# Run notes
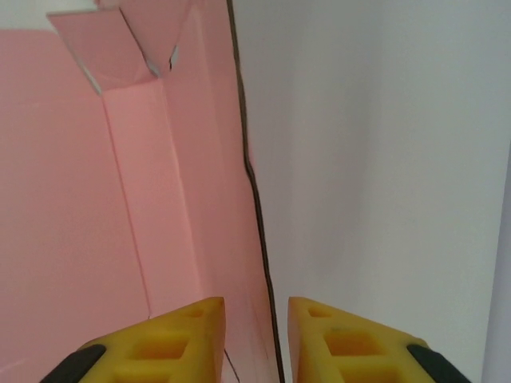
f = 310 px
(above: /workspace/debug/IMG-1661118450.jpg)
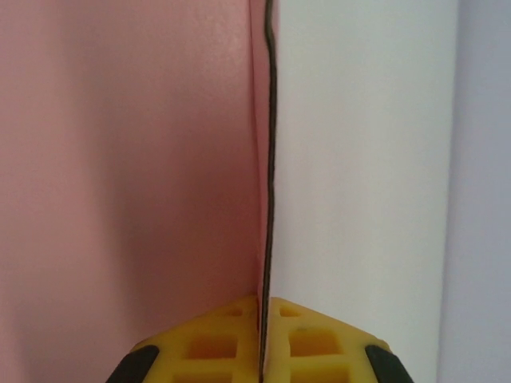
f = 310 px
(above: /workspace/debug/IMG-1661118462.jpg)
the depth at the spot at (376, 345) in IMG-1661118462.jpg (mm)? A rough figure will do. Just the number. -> 64
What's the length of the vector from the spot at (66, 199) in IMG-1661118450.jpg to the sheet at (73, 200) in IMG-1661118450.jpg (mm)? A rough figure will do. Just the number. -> 3
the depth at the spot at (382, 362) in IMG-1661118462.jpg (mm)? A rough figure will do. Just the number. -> 58
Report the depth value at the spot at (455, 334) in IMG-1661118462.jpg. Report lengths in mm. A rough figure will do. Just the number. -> 437
